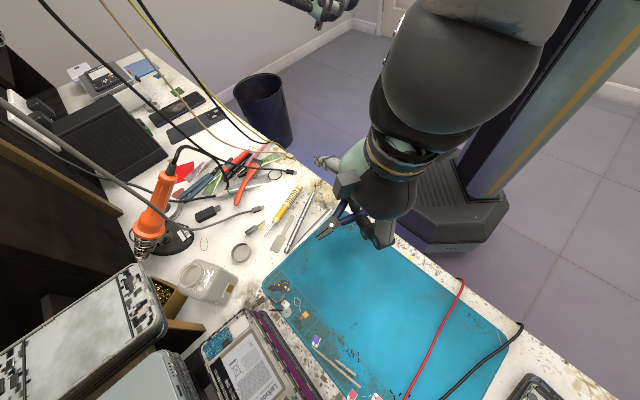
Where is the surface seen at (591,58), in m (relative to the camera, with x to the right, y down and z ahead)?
(0.580, -0.302, 0.481)

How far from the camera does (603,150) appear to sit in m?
1.305

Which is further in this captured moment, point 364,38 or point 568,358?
point 364,38

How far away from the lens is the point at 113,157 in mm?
490

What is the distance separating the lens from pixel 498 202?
938 millimetres

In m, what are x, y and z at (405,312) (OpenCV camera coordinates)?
(0.121, 0.160, 0.320)

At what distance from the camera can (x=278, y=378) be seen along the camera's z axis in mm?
264

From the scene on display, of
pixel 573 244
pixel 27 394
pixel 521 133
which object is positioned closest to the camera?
pixel 27 394

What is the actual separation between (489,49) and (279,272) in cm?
35.9

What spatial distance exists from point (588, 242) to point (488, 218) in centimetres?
60.0

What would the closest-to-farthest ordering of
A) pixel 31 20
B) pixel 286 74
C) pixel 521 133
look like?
1. pixel 521 133
2. pixel 31 20
3. pixel 286 74

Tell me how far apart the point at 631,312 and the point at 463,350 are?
4.054 feet

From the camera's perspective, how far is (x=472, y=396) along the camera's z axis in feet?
0.871

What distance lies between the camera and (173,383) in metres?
0.173

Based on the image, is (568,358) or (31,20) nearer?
(568,358)

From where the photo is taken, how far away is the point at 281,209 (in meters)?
0.424

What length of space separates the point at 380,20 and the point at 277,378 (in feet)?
9.562

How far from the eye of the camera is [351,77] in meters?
2.019

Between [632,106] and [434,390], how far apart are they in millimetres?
2368

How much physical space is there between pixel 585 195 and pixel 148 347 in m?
1.827

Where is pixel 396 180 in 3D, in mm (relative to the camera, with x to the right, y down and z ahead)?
(65, -16, 191)

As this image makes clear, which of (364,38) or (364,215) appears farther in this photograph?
(364,38)

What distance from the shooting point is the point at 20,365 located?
20.2cm
